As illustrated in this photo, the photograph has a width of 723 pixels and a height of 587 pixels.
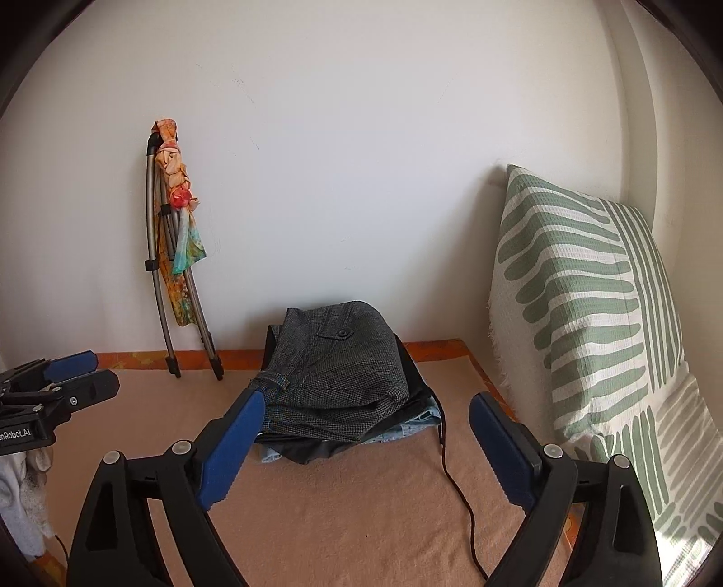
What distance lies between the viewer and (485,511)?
0.27 metres

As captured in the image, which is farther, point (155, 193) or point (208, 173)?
point (208, 173)

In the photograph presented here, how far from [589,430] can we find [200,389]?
2.284 feet

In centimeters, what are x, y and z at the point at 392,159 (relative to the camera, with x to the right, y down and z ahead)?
(5.0, -28.3, 45.8)

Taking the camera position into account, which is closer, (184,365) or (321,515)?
(321,515)

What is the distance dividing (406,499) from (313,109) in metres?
0.63

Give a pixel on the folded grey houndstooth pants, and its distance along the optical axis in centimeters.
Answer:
(337,375), 35.4 centimeters

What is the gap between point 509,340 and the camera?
18.64 inches

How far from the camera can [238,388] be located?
0.48 m

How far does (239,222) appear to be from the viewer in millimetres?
475

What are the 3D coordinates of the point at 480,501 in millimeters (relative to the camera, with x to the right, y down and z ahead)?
(156, 257, 288)

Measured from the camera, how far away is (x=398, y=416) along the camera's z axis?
339 mm

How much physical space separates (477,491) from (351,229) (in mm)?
493

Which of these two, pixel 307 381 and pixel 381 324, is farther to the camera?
pixel 381 324

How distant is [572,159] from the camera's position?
0.47 metres

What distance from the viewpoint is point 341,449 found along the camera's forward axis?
13.28 inches

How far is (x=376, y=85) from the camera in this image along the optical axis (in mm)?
383

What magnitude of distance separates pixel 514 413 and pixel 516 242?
320 mm
